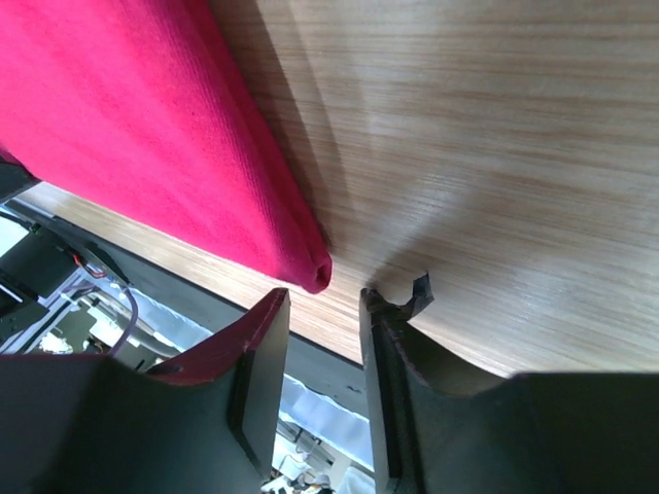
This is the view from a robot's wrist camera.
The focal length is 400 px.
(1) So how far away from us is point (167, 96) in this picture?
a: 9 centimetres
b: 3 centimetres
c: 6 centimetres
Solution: a
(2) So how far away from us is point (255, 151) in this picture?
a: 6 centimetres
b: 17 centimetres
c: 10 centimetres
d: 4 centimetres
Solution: c
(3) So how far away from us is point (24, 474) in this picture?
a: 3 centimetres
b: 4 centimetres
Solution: a
